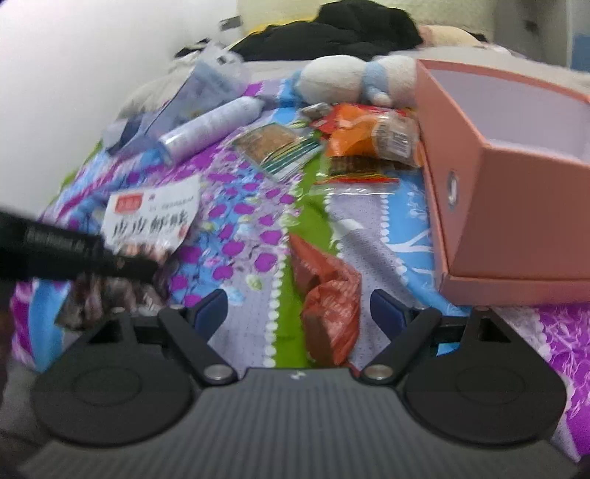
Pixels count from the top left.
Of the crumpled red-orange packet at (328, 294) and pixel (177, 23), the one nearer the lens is the crumpled red-orange packet at (328, 294).
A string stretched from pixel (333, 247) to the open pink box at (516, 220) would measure 15 centimetres.
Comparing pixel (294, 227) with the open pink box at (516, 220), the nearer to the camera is the open pink box at (516, 220).
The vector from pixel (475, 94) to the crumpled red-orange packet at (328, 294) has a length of 38 centimetres.
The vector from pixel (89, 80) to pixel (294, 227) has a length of 146 centimetres.
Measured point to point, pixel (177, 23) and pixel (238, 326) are 225 centimetres apart.
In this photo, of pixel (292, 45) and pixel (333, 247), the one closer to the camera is pixel (333, 247).
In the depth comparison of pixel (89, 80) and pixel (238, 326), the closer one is pixel (238, 326).
